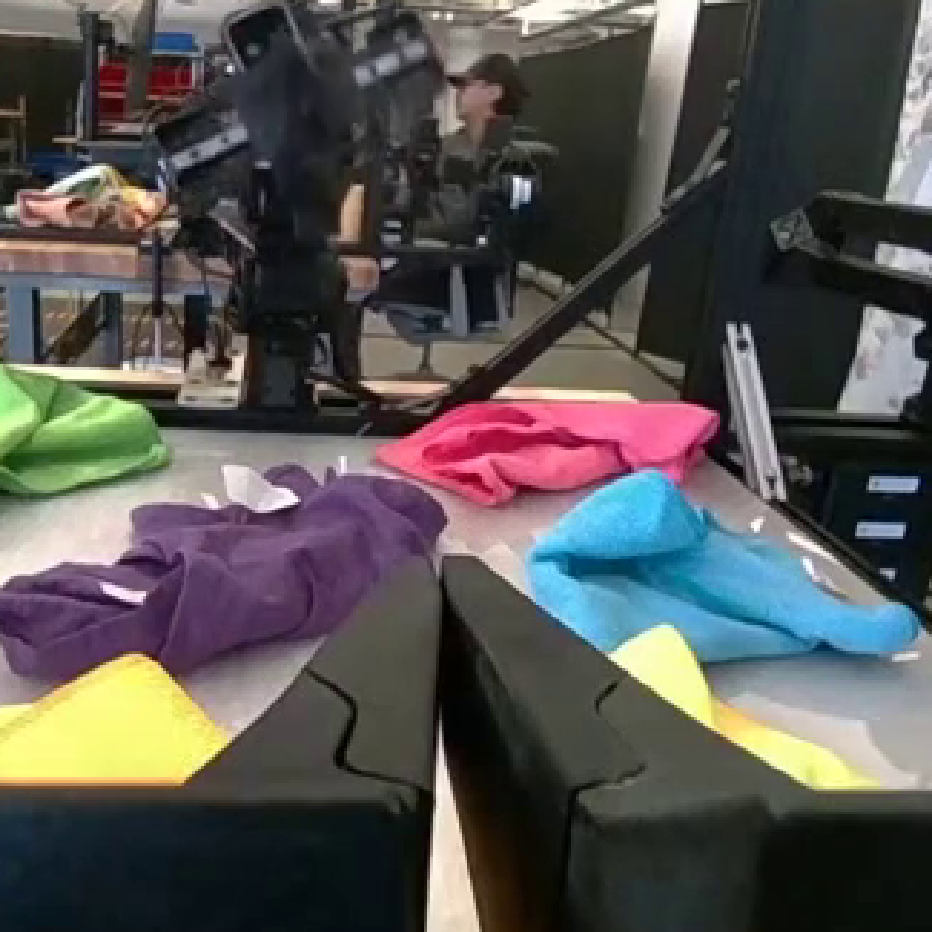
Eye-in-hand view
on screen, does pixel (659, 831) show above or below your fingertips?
below
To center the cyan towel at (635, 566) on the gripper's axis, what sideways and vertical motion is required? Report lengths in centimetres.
13.7 to the right, 17.9 down
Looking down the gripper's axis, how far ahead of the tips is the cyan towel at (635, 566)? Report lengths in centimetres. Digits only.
35.2
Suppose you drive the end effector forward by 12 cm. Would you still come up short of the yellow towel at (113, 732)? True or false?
true
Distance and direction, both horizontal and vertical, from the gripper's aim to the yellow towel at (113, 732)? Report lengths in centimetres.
9.1 to the left, 13.7 down
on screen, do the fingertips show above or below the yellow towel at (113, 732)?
above
